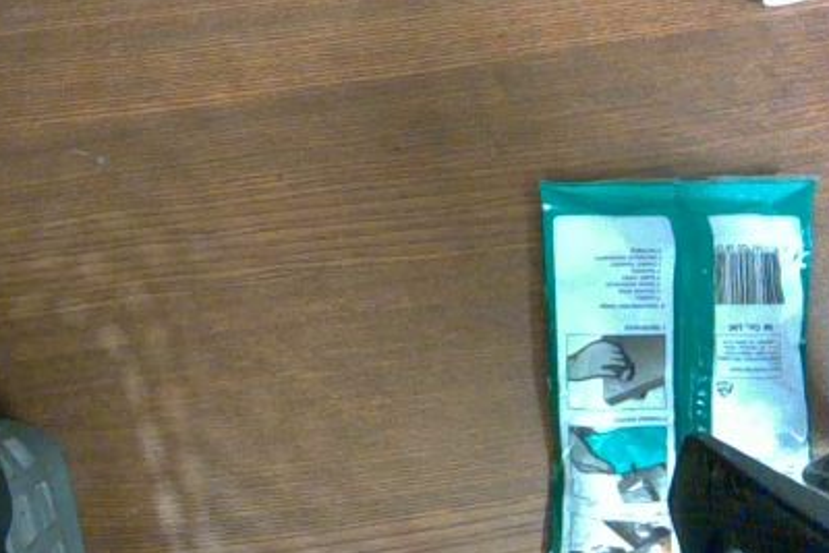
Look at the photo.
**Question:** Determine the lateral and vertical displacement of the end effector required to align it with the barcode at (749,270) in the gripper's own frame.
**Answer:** 20.9 cm to the right; 9.4 cm down

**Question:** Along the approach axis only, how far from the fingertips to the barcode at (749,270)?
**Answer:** ~23.4 cm

